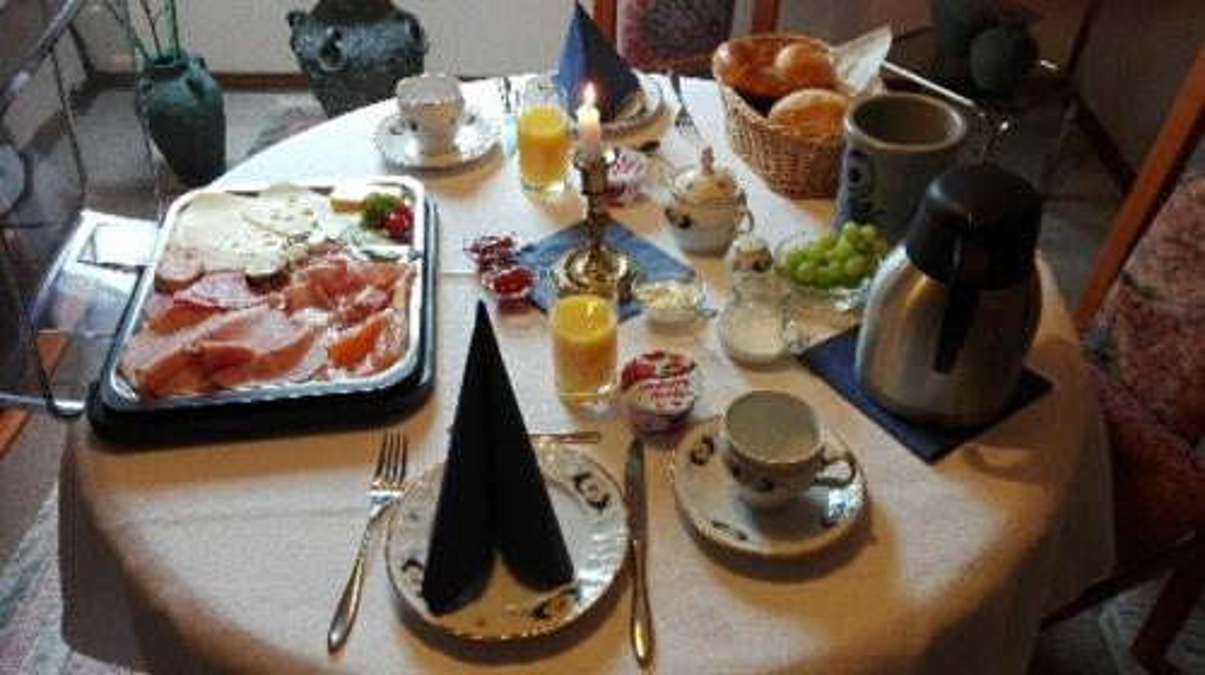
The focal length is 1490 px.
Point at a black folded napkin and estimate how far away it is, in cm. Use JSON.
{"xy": [490, 490], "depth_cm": 115.1}
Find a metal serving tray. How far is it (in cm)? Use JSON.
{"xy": [283, 396], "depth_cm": 126.0}
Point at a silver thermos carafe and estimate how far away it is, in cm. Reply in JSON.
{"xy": [955, 302], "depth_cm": 117.8}
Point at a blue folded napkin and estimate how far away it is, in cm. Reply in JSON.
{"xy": [904, 432], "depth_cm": 125.7}
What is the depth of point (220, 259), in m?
1.42
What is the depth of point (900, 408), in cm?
126.2
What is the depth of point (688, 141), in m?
1.64
